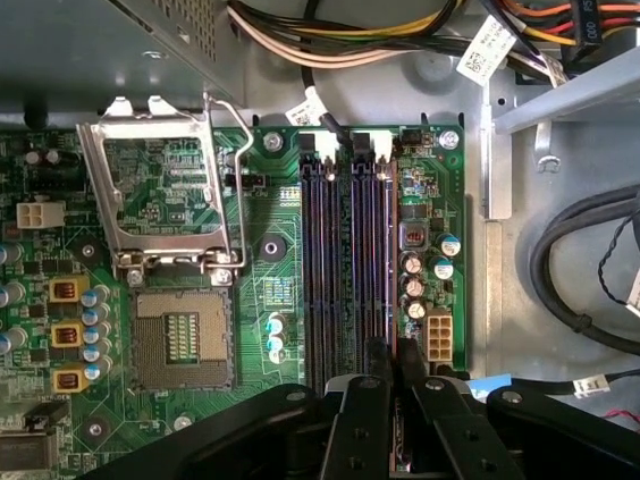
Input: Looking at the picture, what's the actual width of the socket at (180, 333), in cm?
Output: about 3.9 centimeters
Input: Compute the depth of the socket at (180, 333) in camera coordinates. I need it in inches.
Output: about 7.2 inches
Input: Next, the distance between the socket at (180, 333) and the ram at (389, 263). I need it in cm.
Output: about 9.0 centimeters
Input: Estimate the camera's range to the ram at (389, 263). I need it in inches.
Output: about 6.9 inches
